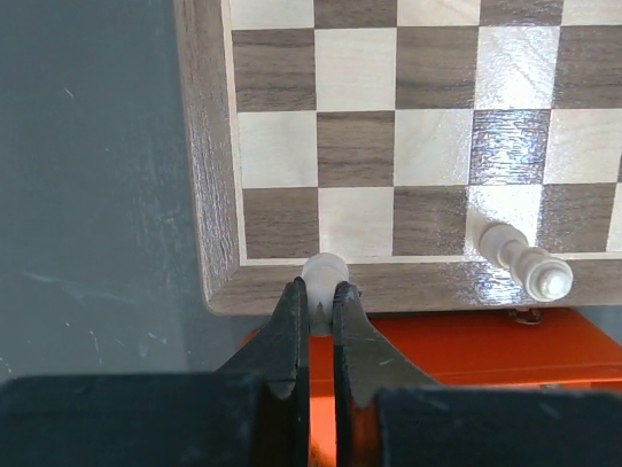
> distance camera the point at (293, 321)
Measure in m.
0.107
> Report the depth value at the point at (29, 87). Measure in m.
0.199
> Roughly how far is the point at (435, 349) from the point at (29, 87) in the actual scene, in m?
0.212
